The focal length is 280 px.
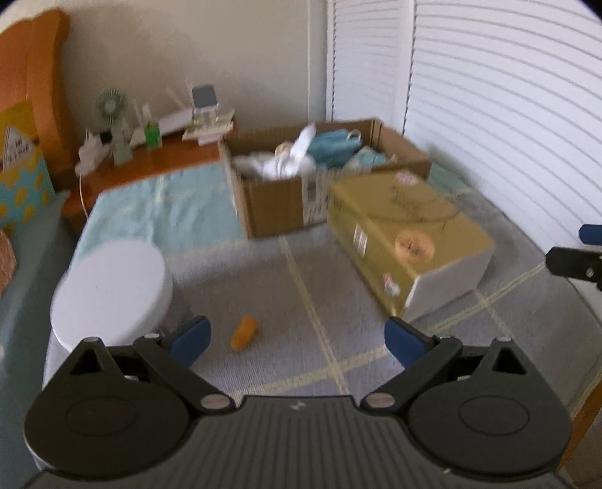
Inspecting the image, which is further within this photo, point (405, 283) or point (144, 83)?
point (144, 83)

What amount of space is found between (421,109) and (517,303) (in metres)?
0.40

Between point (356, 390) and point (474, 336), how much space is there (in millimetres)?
112

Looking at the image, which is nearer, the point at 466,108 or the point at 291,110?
the point at 466,108

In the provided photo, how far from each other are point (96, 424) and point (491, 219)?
39.7 cm

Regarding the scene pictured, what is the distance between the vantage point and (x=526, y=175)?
0.909 feet

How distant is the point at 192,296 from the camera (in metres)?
0.23

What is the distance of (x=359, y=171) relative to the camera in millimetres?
264

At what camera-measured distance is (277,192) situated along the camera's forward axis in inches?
9.84

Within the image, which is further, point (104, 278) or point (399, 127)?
point (399, 127)

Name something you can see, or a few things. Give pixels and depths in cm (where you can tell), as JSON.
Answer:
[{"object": "wooden nightstand", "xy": [151, 169], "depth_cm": 56.2}, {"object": "cardboard box", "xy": [275, 203], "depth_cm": 26.0}, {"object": "white-lidded clear jar", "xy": [109, 290]}, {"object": "white cloth", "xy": [290, 162], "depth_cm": 25.9}, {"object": "yellow tissue box", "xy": [410, 233], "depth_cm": 19.5}]

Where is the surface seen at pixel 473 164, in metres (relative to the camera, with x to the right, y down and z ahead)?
(0.281, -0.142, 0.371)

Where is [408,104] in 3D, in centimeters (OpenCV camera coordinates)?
(22.0, -29.9, 47.5)

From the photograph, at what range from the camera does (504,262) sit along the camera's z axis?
0.25 metres

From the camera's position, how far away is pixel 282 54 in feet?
2.53

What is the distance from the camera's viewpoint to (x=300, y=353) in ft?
0.64

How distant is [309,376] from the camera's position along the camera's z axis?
183 mm

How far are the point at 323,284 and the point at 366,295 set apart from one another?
38 millimetres
